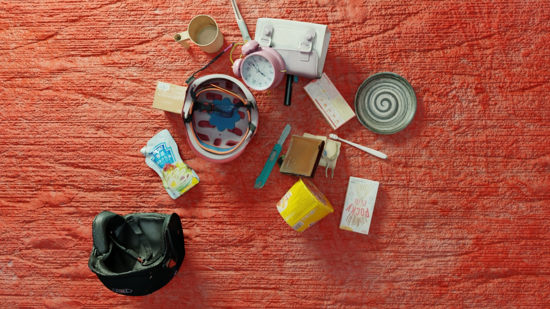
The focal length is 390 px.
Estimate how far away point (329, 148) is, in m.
1.14
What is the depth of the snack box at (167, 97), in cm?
112.9
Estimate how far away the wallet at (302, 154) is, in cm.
108.9
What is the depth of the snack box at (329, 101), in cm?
114.1
